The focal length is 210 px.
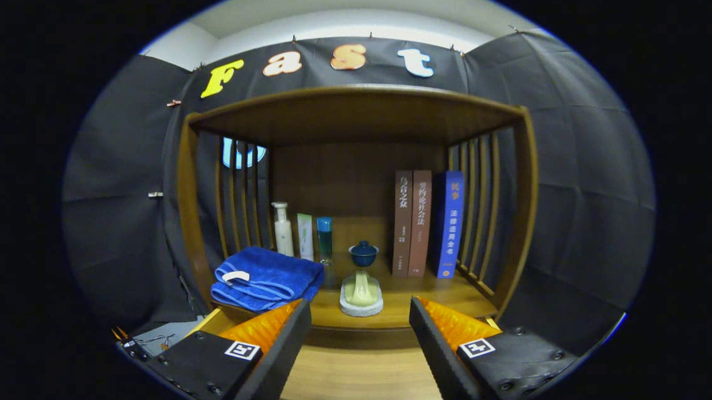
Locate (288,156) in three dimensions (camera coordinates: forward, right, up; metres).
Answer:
(0.575, -0.200, 0.152)

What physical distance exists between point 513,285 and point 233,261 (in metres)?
0.487

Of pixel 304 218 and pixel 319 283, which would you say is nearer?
pixel 319 283

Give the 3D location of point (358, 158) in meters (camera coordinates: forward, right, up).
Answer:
(0.565, 0.007, 0.135)

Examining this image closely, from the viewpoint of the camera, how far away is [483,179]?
34.8cm

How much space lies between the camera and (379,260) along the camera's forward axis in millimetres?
524

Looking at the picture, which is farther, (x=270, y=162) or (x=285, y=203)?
(x=270, y=162)

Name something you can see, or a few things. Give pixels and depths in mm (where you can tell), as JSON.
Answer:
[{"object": "small blue lidded cup", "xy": [364, 253], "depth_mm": 472}, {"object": "wooden roof", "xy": [356, 115], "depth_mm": 320}, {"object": "folded blue towel", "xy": [266, 276], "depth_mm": 310}, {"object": "pale green stand", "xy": [361, 292], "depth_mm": 293}, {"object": "wooden cabinet", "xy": [523, 221], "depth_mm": 223}, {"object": "flat wooden panel", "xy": [362, 375]}]

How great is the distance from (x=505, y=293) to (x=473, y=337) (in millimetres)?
267

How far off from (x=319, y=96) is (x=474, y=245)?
41.9 centimetres

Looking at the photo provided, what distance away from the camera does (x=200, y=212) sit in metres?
0.896

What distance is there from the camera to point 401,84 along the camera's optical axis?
3.038 feet

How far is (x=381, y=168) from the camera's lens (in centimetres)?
56.4

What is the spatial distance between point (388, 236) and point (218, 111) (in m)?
0.542

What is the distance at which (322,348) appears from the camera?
11.53 inches

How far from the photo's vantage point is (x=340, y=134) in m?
0.460

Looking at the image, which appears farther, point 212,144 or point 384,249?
point 212,144

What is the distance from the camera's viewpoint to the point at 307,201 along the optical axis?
585 millimetres
